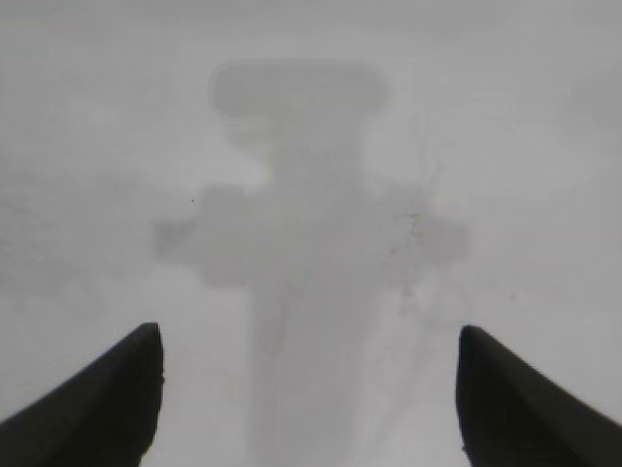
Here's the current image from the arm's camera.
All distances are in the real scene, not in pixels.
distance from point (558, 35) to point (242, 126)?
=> It's about 7.0 inches.
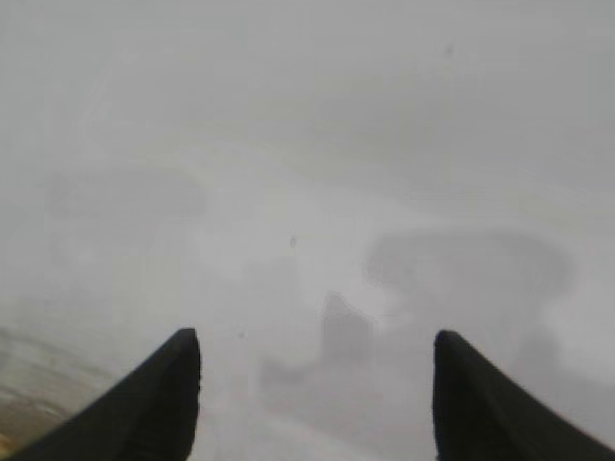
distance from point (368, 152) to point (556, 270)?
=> It's about 4.4 inches.
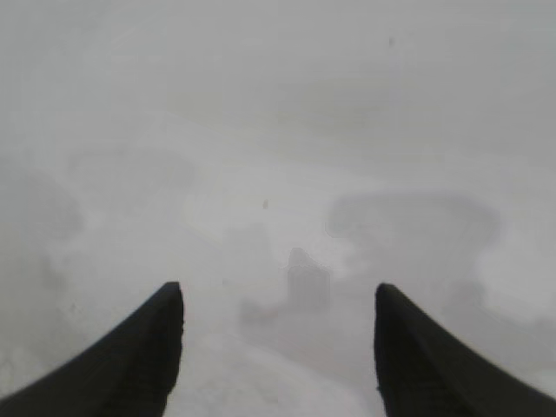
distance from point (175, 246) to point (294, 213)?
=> It's about 3.4 inches.
